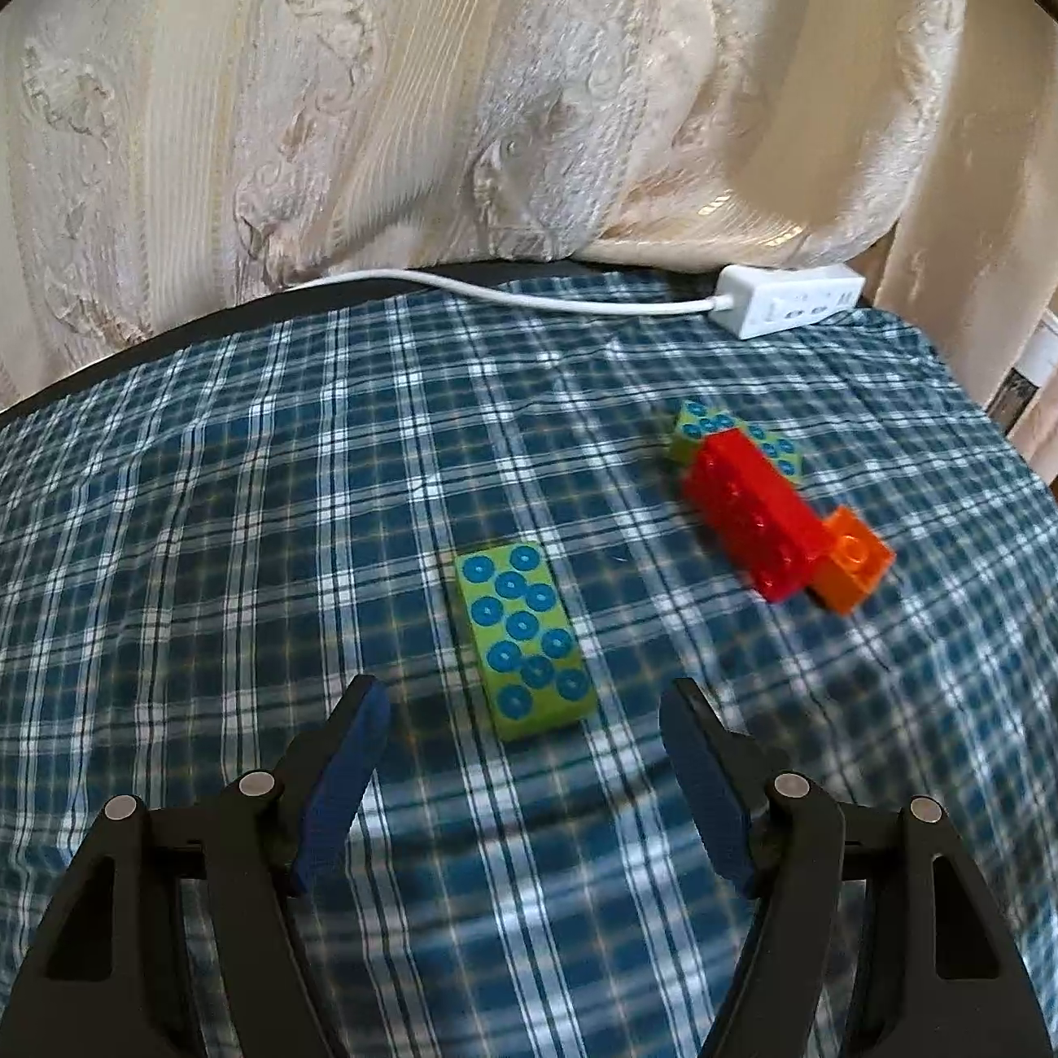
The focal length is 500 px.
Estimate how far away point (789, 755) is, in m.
0.139
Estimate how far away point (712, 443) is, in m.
0.180
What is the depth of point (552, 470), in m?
0.208
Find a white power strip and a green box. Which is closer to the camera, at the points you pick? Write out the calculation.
White power strip: pixel (770, 299), depth ≈ 27.2 cm
Green box: pixel (530, 659), depth ≈ 14.4 cm
Depths: 14.4 < 27.2
Closer to the camera: green box
